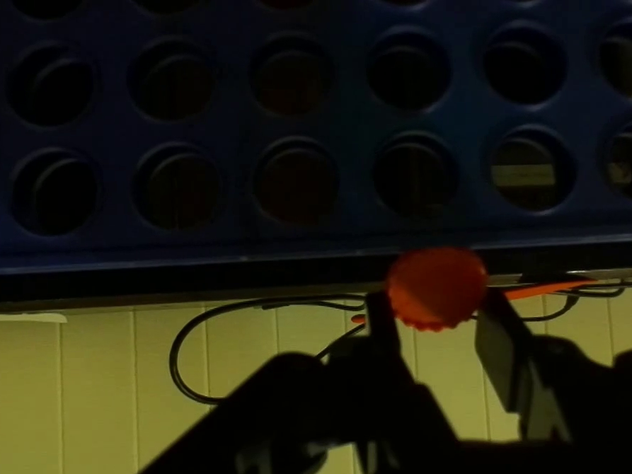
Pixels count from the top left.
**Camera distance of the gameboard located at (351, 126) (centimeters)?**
15.4 centimeters

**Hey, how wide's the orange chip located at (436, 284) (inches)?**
1.2 inches

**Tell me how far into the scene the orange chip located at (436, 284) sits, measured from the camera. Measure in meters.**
0.159 meters

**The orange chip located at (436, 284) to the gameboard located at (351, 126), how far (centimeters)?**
5.4 centimeters

